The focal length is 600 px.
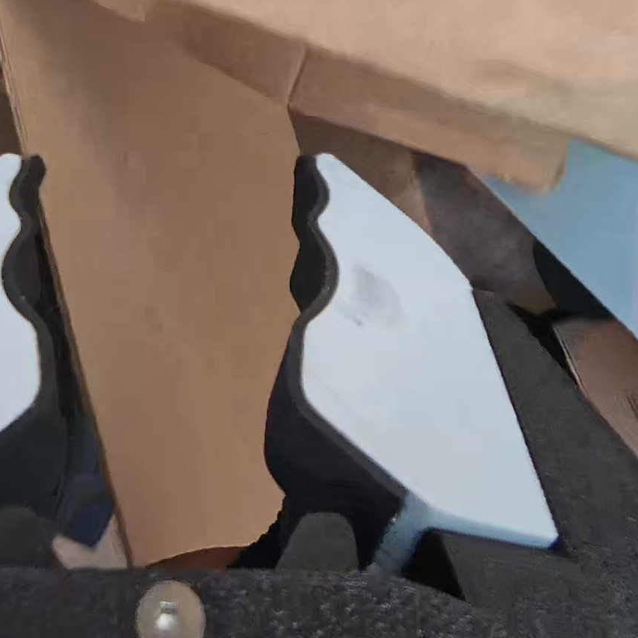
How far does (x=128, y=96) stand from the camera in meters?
0.18

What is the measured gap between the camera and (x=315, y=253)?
0.334 feet

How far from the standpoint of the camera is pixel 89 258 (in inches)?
6.14

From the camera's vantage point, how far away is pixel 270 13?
0.379 ft

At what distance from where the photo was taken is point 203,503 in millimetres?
201

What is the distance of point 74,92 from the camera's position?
0.511 ft

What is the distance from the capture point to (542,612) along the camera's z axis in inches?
2.65
